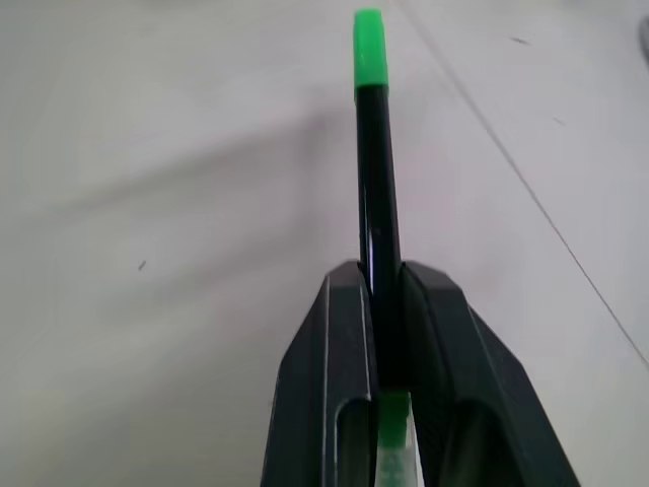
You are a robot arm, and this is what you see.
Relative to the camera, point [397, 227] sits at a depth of 3.7 in.
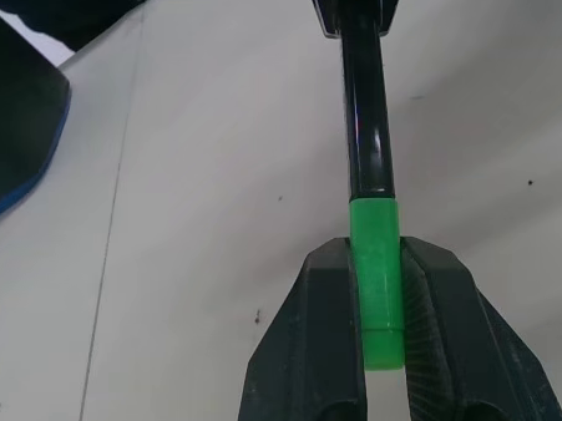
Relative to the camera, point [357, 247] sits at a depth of 3.6 in.
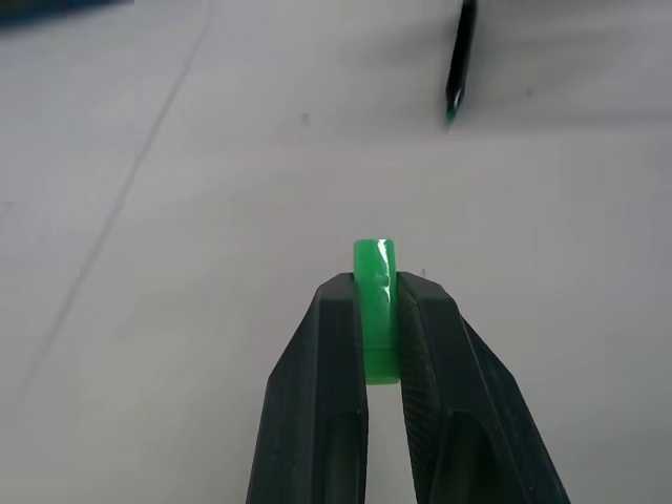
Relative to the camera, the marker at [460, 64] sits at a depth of 8.4 in.
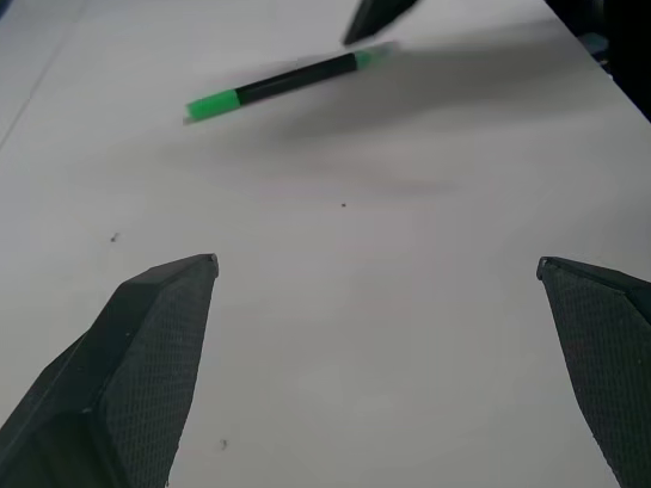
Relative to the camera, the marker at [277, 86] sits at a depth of 11.9 in.
